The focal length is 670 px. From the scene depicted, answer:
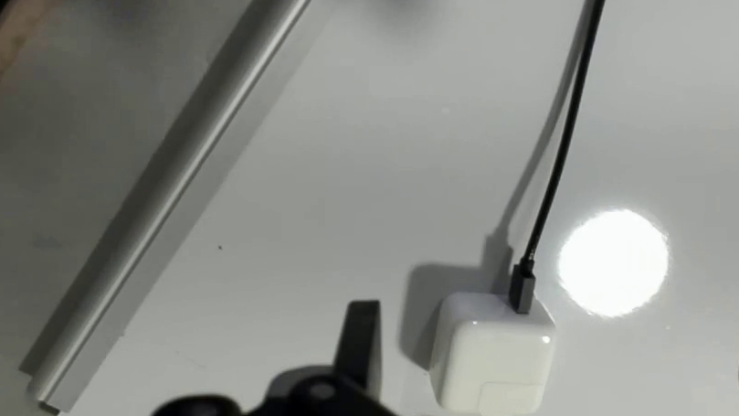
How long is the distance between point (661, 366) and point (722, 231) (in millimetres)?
70

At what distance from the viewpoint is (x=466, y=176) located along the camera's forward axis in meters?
0.27

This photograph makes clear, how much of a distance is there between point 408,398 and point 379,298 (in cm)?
5.3

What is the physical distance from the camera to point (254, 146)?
10.25 inches

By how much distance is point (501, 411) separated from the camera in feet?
0.89

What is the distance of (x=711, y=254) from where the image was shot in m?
0.28

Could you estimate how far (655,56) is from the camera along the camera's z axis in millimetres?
255

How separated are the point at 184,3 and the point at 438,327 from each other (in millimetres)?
156

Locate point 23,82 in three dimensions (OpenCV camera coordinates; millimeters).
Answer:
(-121, -44, 256)

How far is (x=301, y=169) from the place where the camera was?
26.4 cm

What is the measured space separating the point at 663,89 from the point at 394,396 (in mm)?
174

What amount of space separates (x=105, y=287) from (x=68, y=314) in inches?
0.90

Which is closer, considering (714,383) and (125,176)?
(125,176)

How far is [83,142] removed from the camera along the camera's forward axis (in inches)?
10.30

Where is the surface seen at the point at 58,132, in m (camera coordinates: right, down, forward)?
(-0.111, -0.027, 0.261)

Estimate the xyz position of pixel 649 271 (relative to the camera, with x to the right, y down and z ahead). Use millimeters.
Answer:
(124, 28, 283)

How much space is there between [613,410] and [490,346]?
0.305ft

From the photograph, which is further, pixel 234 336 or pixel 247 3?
pixel 234 336

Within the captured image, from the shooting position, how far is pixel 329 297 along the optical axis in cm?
28.1

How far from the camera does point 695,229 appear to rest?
27.8 centimetres
